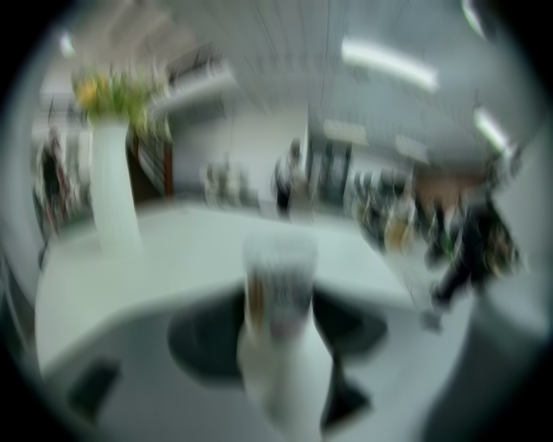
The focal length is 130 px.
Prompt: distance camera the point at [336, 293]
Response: That's 0.08 metres.

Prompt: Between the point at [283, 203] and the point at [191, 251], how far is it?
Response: 2.51 metres or so.

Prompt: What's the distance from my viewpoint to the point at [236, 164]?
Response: 3.27 metres.

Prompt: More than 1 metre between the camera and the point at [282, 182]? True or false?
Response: true

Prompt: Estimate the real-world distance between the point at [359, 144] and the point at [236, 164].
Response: Estimated: 4.27 metres.

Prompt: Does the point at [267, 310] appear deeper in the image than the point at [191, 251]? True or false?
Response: false

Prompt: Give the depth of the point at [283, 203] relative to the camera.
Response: Roughly 2.66 metres from the viewpoint.

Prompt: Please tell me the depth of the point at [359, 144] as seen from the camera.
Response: Estimated at 3.80 metres.

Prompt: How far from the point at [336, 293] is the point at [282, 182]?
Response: I get 2.56 metres.

